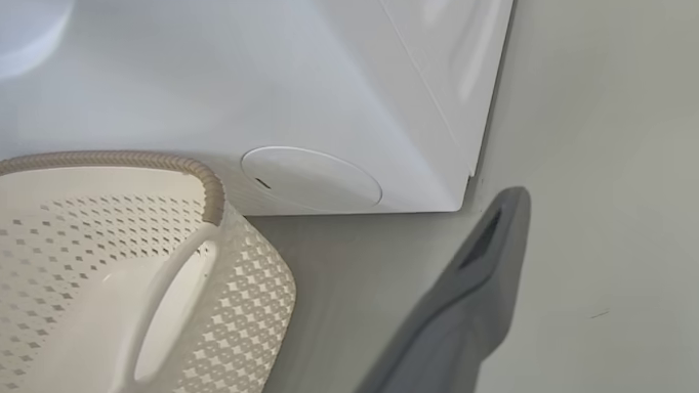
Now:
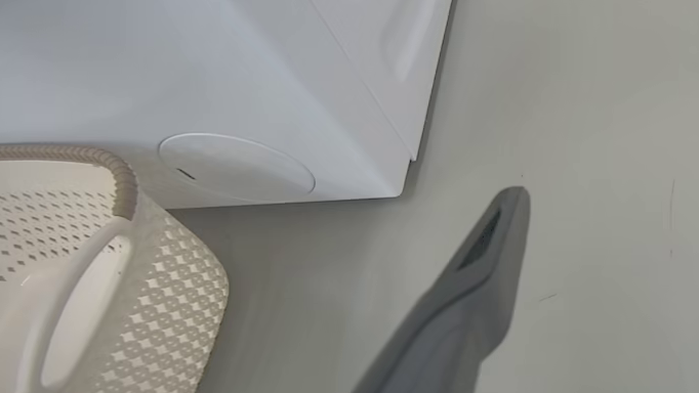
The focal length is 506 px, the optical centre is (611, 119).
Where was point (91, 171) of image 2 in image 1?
[180, 179]
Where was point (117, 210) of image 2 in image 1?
[206, 216]
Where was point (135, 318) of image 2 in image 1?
[216, 319]
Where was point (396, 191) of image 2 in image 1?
[456, 206]
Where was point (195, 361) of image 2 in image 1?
[264, 363]
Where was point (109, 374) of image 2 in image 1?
[190, 371]
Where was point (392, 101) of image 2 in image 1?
[455, 120]
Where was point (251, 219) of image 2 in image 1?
[318, 228]
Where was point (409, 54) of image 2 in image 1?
[471, 75]
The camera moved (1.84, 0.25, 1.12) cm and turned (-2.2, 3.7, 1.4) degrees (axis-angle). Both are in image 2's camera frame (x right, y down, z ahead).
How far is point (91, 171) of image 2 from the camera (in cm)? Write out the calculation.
Match in image 1: (180, 179)
Lens distortion: too large to triangulate
Estimated depth ~ 33.6 cm
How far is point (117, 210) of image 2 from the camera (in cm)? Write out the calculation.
Match in image 1: (206, 216)
Lens distortion: too large to triangulate
Estimated depth ~ 30.0 cm
